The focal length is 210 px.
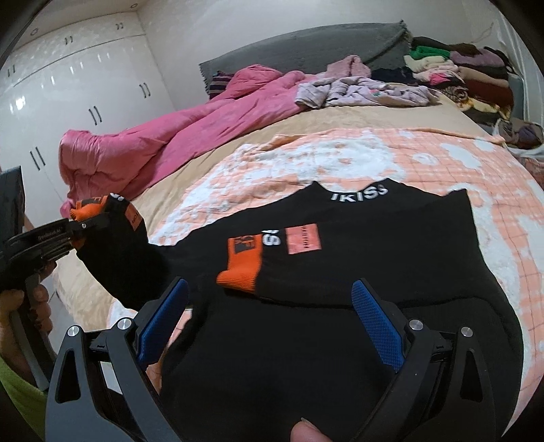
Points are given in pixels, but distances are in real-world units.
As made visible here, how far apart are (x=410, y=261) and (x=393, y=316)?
16.6 cm

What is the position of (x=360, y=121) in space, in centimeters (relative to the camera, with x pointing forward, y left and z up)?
(60.5, -30.7, 34.9)

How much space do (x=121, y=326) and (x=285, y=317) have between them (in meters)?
0.172

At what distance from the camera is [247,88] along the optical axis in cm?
141.4

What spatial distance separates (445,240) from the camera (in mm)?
192

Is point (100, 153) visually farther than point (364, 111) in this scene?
No

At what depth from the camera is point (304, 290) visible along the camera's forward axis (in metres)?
0.219

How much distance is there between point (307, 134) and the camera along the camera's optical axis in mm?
623

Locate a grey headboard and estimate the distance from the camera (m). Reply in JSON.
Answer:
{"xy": [299, 51], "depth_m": 1.424}

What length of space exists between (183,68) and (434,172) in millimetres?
2830

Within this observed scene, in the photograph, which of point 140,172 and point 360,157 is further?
point 140,172

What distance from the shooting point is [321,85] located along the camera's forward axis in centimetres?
83.8

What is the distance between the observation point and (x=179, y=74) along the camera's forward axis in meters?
1.986

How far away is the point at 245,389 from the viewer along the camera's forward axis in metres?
0.152

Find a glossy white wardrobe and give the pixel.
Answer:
(68, 88)

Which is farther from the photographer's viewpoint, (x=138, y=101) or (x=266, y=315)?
(x=138, y=101)

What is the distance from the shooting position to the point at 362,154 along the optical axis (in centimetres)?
41.7

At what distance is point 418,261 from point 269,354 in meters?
0.192

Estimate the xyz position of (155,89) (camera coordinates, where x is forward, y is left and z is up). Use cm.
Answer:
(201.4, 151.6, 175.8)
